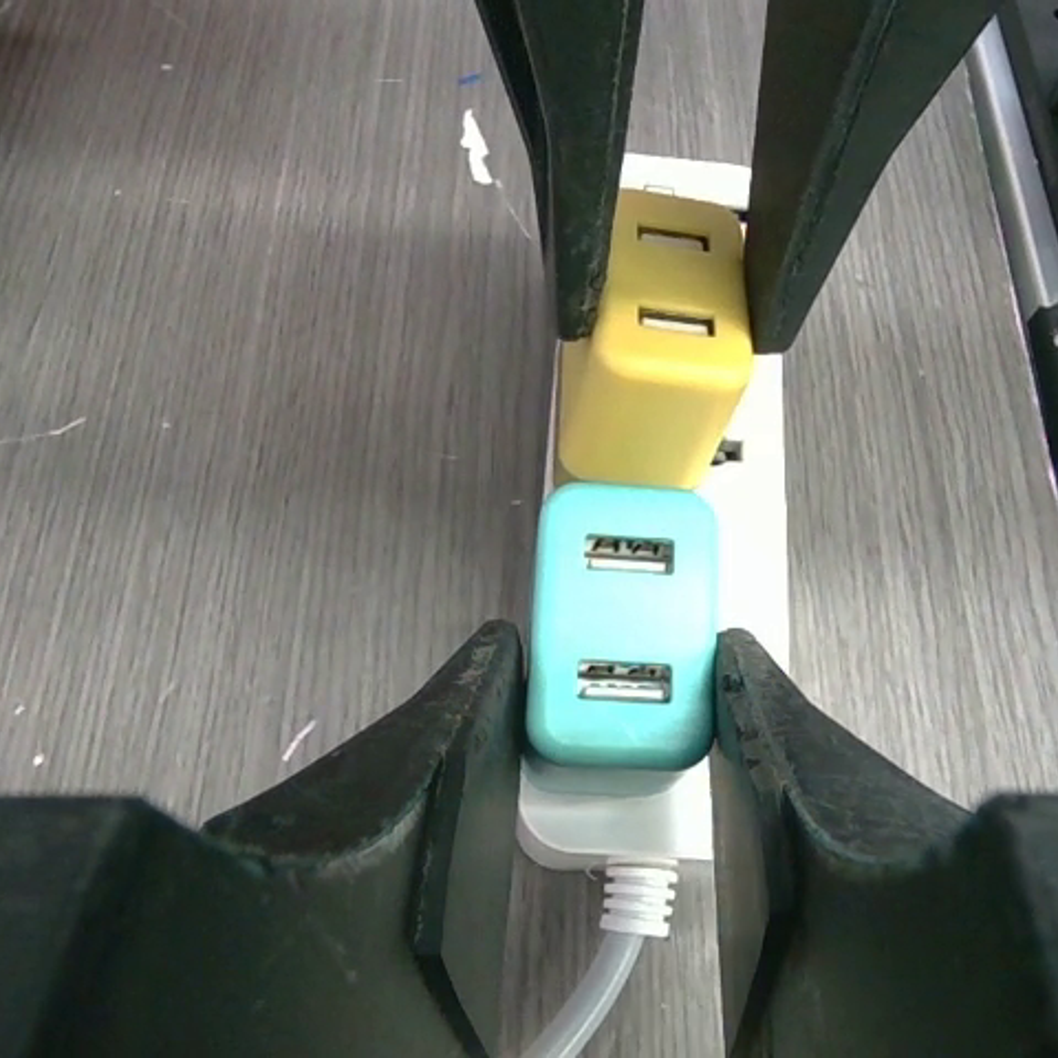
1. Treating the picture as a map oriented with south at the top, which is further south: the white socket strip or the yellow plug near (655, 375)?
the yellow plug
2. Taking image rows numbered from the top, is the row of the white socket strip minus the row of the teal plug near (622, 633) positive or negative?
positive
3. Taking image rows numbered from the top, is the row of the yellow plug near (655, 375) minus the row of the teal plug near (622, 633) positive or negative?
negative
